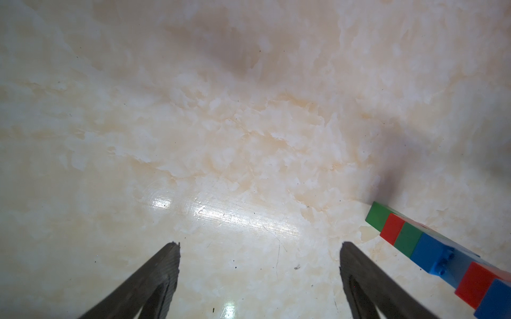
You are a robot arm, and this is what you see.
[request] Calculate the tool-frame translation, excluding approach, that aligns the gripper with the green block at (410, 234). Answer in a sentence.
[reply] The alignment correction needed for the green block at (410, 234) in the tool frame is 0.172 m to the right and 0.076 m down.
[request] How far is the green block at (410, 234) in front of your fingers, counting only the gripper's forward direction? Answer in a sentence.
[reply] Only counting the approach direction, the green block at (410, 234) is forward of the fingertip plane by 0.077 m.
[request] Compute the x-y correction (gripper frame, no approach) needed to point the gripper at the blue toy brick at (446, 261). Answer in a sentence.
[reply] In the gripper's frame, pointing the fingers straight at the blue toy brick at (446, 261) calls for a shift of 0.185 m to the right and 0.078 m down.
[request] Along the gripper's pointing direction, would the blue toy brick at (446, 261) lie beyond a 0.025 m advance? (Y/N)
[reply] Y.
